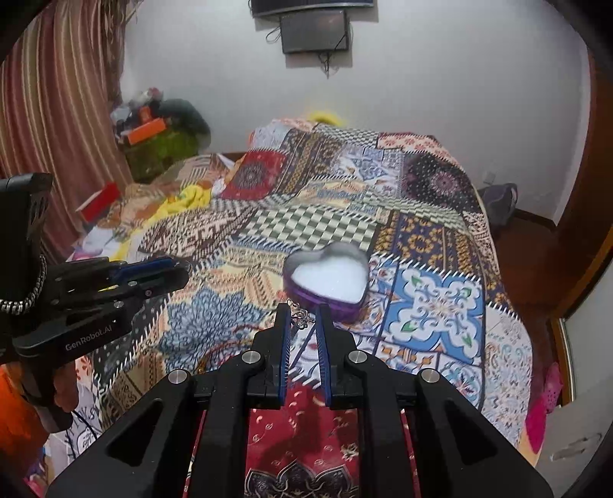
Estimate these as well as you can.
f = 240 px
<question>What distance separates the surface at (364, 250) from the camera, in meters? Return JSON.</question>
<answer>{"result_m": 0.329}</answer>
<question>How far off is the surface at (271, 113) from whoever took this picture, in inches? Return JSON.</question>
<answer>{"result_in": 55.8}</answer>
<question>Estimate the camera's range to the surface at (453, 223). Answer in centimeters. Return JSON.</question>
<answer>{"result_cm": 38.3}</answer>
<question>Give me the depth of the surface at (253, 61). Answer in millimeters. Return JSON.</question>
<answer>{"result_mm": 1158}</answer>
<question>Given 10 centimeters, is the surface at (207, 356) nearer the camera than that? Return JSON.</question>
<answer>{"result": false}</answer>
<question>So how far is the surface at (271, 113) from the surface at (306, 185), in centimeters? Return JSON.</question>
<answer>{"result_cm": 112.0}</answer>
